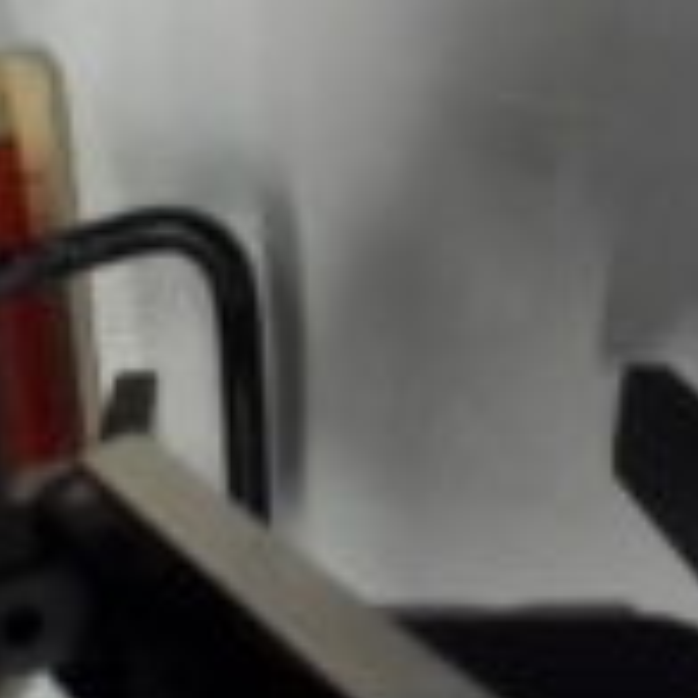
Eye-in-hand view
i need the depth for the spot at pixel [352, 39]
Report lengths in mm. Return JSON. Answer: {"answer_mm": 167}
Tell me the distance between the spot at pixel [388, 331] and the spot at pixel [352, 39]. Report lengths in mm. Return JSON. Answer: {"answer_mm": 62}
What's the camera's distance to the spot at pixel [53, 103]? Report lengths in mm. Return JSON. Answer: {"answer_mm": 176}
